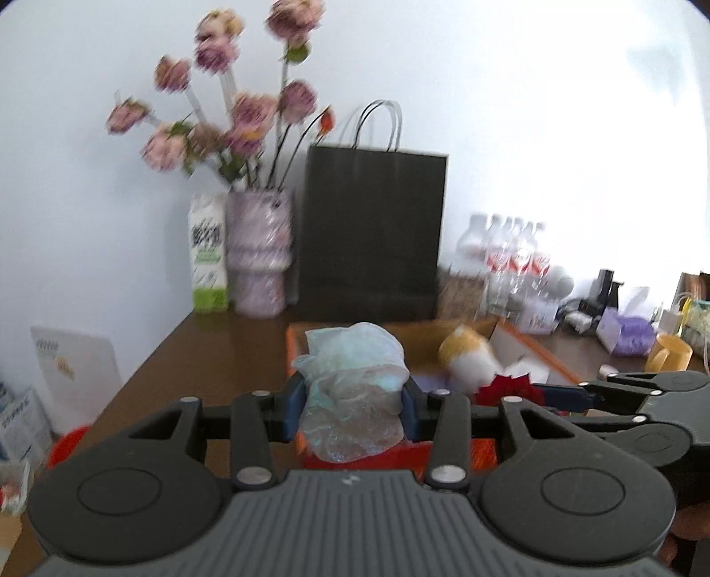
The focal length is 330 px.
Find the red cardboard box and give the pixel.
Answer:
(295, 351)

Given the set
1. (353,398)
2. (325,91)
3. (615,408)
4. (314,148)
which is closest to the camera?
(353,398)

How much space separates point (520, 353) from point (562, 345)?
0.23m

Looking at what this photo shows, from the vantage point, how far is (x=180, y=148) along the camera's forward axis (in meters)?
0.43

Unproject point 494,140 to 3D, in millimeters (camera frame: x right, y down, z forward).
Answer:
(316, -348, 628)

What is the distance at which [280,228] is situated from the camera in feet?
1.90

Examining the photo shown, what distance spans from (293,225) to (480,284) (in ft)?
1.26

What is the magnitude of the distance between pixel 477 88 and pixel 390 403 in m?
0.73

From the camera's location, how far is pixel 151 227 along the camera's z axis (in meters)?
0.67

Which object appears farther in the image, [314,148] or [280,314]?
[280,314]

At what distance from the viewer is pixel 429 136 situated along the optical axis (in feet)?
2.06

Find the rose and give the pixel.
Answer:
(508, 389)

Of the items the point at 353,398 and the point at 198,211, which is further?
the point at 198,211

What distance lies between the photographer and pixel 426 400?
10.6 cm

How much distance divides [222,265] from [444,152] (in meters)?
0.51

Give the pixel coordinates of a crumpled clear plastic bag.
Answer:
(353, 391)

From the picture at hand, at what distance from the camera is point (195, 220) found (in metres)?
0.57

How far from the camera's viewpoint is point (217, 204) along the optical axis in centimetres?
58.1

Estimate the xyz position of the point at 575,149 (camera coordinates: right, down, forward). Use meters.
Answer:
(0.560, -0.368, 0.630)

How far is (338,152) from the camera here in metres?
0.55

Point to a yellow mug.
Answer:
(670,353)
